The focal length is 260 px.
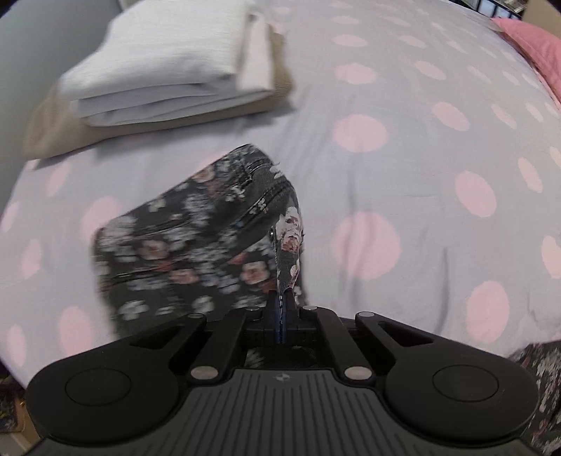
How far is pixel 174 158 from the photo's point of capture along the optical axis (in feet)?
0.917

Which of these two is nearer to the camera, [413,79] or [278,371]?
[278,371]

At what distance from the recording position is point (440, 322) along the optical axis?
7.95 inches

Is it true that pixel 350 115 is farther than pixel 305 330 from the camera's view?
Yes

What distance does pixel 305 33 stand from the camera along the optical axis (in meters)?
0.385

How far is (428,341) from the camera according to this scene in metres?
0.073

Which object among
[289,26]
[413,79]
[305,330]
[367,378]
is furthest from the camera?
[289,26]

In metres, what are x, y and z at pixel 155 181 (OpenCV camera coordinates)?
(-0.145, -0.062, 0.269)

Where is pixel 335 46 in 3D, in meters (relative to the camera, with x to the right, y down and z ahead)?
(0.090, -0.332, 0.363)

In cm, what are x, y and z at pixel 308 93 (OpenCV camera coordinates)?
(3.3, -18.8, 30.9)

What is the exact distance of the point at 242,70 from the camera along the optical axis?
0.798ft

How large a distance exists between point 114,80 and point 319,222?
0.296 metres

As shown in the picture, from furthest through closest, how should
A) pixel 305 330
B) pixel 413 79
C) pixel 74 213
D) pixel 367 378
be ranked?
pixel 413 79
pixel 74 213
pixel 305 330
pixel 367 378

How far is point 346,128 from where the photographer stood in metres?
0.284

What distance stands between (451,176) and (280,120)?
21.6 centimetres

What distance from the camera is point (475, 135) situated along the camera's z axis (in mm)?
284

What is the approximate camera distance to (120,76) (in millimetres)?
222

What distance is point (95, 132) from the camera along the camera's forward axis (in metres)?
0.301

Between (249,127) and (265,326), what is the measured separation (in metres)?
0.254

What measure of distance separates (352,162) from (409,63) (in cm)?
28.5

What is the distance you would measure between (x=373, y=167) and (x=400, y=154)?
0.144 feet

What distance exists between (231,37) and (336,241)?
0.789ft

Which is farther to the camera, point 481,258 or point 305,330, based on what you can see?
point 481,258
